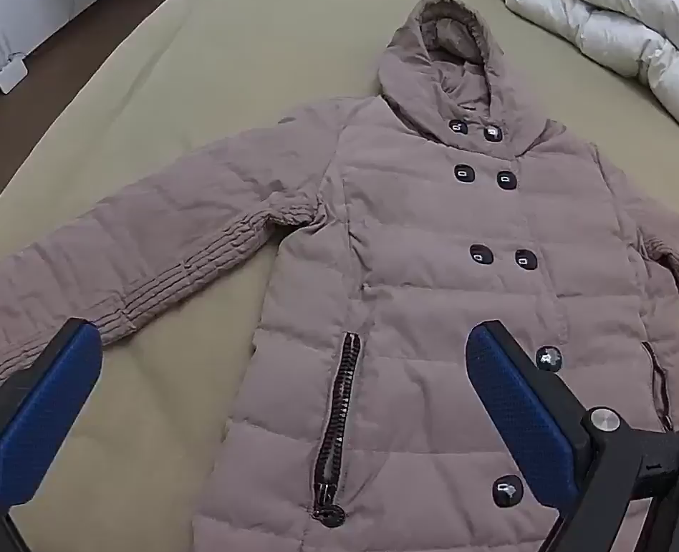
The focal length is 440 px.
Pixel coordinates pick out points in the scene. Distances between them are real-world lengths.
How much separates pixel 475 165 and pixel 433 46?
1.036 ft

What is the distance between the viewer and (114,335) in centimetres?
34.4

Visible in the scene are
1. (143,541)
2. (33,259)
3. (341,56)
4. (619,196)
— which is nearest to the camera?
(143,541)

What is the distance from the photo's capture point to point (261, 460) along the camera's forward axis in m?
0.298

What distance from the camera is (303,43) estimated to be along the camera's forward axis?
732 millimetres

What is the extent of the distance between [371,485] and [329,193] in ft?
0.946

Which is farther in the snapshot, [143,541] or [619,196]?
[619,196]

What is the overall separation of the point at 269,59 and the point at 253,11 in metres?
0.242

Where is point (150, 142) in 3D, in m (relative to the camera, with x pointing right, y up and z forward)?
(-0.249, 0.171, 0.521)

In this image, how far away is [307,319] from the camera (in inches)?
14.44

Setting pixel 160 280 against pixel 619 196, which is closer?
pixel 160 280

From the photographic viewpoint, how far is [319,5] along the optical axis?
855mm

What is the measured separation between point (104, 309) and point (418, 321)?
27.5 cm

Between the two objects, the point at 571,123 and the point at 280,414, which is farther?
the point at 571,123

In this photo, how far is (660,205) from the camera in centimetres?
50.9

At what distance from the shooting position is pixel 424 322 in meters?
0.373

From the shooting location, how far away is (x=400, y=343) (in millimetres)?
361

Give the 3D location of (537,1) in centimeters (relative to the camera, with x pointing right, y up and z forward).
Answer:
(54.2, 67.7, 89.4)

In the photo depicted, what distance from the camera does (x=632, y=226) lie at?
0.469 metres

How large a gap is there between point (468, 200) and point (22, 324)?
476 mm

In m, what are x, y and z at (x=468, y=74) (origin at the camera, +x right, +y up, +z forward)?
(0.213, 0.310, 0.626)

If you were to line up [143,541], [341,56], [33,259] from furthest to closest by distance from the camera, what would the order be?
[341,56]
[33,259]
[143,541]

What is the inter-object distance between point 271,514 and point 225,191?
0.308 m
